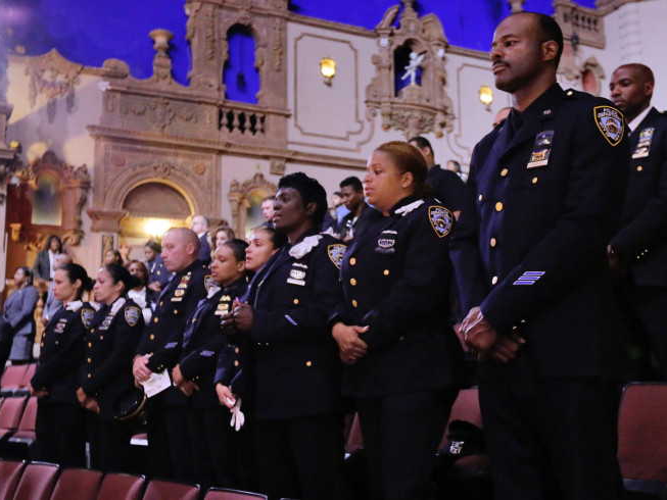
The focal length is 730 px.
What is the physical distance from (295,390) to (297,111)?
33.0 feet

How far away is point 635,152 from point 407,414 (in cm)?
140

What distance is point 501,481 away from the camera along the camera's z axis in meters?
1.71

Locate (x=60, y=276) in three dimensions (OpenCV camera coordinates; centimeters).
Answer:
(-183, 17, 492)

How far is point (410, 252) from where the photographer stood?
2.36 metres

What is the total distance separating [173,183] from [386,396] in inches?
374

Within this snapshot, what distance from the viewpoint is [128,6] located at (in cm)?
1183

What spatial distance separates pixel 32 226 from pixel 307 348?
878 cm

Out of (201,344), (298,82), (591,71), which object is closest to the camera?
(201,344)

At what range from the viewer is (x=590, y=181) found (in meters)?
1.69

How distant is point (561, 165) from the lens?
175cm

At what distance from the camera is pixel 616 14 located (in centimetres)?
1493

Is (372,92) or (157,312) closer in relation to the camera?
(157,312)

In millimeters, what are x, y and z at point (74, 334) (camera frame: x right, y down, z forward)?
(-1613, 524, 4568)

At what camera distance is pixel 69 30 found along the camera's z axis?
36.3 ft

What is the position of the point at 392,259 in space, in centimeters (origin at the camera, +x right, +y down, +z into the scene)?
(20, 3, 239)

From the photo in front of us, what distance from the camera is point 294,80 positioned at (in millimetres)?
12291

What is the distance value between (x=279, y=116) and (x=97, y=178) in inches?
123

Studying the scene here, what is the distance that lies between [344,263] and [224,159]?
9383mm

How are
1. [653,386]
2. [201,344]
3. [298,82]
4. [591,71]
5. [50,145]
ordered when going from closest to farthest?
[653,386], [201,344], [50,145], [298,82], [591,71]

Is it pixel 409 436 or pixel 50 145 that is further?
pixel 50 145

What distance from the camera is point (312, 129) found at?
12.3 meters

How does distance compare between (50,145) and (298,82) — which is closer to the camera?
(50,145)
